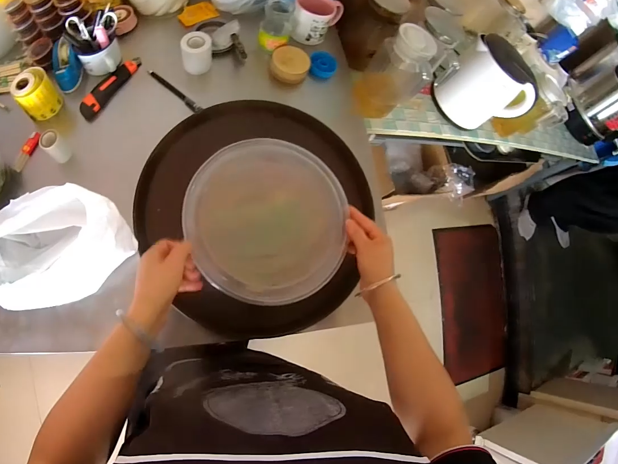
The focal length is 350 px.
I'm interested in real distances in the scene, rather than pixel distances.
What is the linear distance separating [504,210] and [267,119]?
4.623 ft

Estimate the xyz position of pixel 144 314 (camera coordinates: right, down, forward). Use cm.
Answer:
(-17.4, 8.8, 33.3)

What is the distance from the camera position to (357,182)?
1.985ft

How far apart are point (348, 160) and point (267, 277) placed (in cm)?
26.3

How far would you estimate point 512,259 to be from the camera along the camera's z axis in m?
1.54

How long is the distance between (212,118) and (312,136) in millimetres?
172

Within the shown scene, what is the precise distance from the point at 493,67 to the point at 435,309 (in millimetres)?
1128

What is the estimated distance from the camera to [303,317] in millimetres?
526

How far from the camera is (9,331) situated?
415 millimetres

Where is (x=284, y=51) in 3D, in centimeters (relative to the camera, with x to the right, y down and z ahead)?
(-3.0, -34.6, 60.2)

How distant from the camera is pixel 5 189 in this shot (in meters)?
0.46

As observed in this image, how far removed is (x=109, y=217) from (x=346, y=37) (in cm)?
62.9

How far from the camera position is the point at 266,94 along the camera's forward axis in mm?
662

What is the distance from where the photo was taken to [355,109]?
2.153 feet

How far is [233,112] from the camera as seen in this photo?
0.55 metres

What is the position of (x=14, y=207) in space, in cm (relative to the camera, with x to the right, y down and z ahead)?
(-39.5, -4.4, 34.7)

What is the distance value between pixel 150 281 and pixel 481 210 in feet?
5.47

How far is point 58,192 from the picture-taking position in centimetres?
36.0
